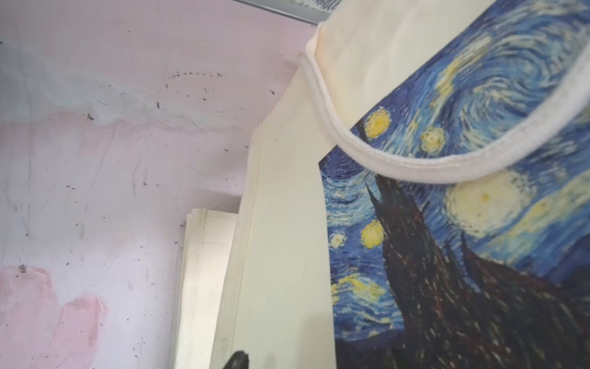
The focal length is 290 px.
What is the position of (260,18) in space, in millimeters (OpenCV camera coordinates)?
(-40, -192, 383)

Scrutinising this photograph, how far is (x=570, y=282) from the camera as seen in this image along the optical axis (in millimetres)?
79

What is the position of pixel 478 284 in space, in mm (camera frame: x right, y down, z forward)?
(66, 34, 99)

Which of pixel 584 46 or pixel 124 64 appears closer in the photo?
pixel 584 46

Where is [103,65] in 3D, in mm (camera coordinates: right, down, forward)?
(-178, -103, 298)

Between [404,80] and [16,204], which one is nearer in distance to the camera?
[404,80]

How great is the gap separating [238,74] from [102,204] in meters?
0.189

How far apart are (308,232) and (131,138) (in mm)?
208

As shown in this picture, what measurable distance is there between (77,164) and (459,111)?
0.973ft

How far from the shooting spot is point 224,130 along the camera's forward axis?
0.331 m

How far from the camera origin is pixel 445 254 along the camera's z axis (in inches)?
4.44

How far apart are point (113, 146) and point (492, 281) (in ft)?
1.006

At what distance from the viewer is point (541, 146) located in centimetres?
9.3

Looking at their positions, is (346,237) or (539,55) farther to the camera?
(346,237)

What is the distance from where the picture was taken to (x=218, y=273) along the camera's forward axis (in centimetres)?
29.5

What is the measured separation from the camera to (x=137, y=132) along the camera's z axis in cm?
29.6

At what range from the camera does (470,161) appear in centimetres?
10.9

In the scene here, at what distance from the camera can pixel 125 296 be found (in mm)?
262

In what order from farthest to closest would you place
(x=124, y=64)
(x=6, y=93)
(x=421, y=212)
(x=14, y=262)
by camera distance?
(x=124, y=64), (x=6, y=93), (x=14, y=262), (x=421, y=212)

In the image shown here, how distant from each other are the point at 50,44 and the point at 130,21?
0.234ft

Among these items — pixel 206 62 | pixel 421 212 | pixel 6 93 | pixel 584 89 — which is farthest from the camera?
pixel 206 62

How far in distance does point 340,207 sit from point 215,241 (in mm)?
176

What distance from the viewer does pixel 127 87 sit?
302mm
